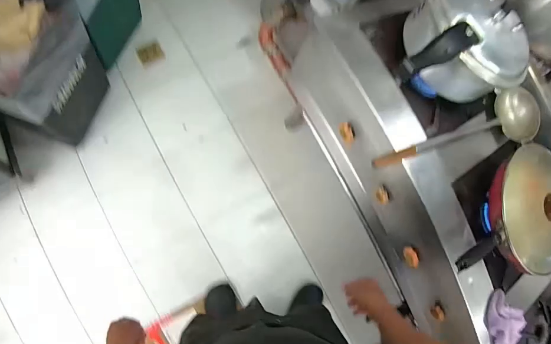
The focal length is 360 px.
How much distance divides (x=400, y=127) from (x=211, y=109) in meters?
0.850

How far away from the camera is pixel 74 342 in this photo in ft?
3.581

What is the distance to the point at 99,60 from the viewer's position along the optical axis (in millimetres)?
1135

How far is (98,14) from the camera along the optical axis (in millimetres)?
1022

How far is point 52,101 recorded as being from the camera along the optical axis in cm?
91.7

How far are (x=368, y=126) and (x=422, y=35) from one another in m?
0.233

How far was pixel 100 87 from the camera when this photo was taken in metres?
1.227

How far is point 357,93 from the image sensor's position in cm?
73.7

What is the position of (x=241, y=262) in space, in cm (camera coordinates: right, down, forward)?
(-11.9, 32.3, 127.2)

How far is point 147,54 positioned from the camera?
1.421 m

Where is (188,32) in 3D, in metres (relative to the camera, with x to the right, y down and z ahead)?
(-0.354, -0.596, 1.426)

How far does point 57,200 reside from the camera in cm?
118.0

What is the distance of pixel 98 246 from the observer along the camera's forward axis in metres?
1.178

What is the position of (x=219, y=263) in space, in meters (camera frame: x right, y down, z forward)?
(-0.198, 0.324, 1.251)

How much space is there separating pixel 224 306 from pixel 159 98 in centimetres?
81.8
